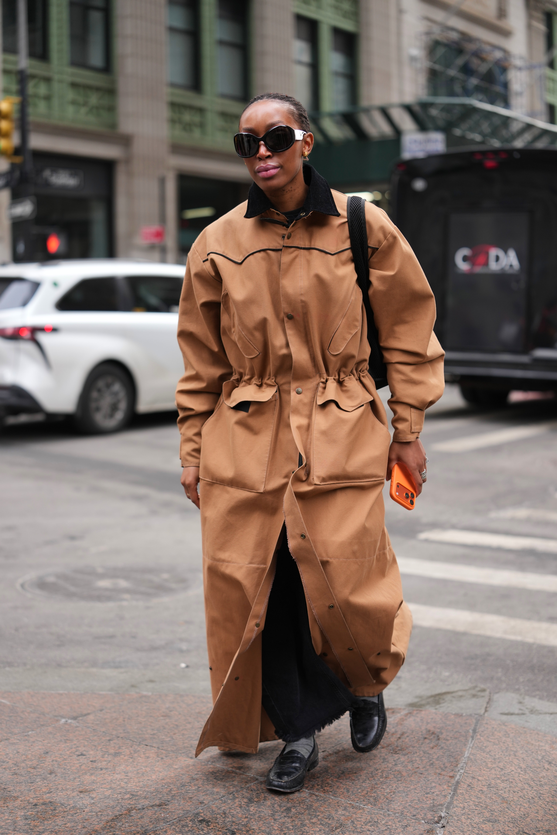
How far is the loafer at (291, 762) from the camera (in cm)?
281.4
